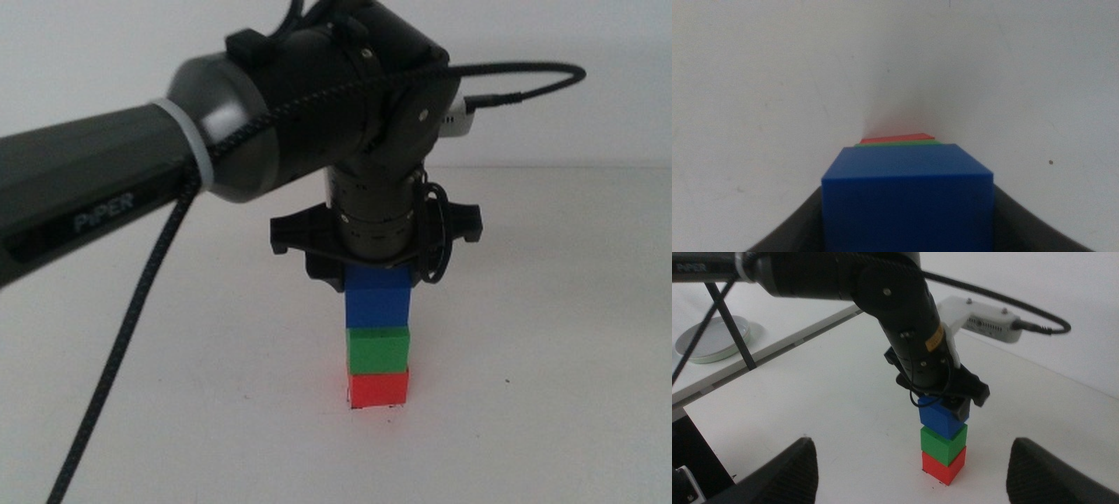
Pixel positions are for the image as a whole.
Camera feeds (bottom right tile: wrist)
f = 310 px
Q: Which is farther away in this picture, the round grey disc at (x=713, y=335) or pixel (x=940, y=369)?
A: The round grey disc at (x=713, y=335)
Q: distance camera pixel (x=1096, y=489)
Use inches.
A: 3.2 inches
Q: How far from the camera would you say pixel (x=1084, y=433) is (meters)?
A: 0.577 meters
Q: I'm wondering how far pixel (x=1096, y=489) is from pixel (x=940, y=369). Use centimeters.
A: 25.2 centimeters
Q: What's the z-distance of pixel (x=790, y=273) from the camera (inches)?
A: 9.4 inches
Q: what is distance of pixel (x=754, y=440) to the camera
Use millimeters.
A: 593 millimeters
